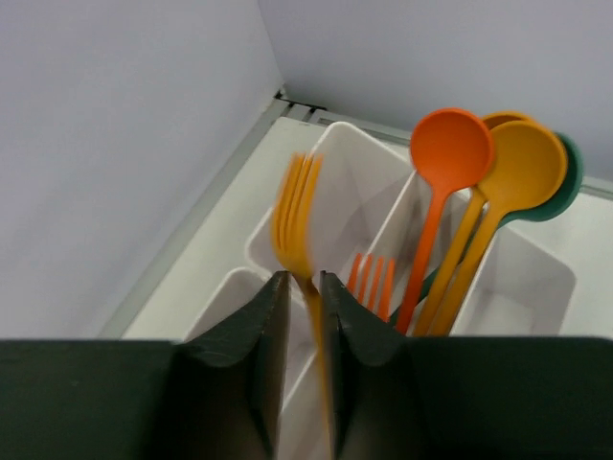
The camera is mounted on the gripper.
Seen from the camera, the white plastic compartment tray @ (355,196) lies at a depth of 26.0 centimeters.
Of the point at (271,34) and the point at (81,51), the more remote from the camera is the point at (271,34).
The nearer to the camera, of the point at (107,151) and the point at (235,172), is the point at (107,151).
